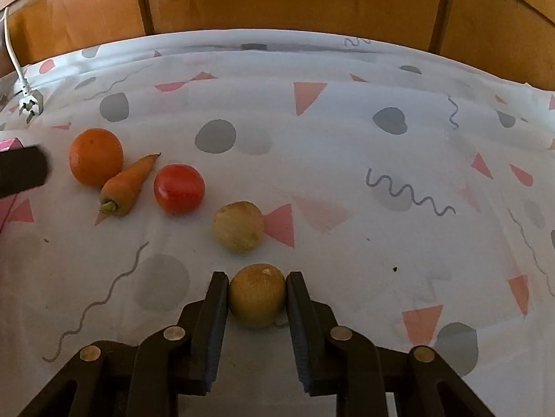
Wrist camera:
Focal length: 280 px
- If the robot was trying to centre the carrot, did its aim overshoot to the right?
= yes
- Between the carrot and the image centre, which has the larger pixel x-coordinate, the centre or the object?
= the centre
- Reading the photo as a north-up map, which of the yellow-brown round fruit at pixel (x=257, y=295) or the carrot would you reach first when walking in from its southern edge?
= the yellow-brown round fruit
